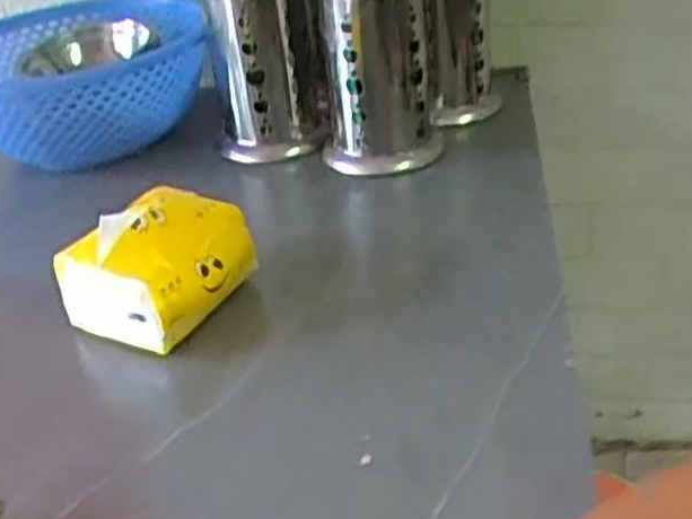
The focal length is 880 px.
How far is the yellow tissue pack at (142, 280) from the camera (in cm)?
63.4
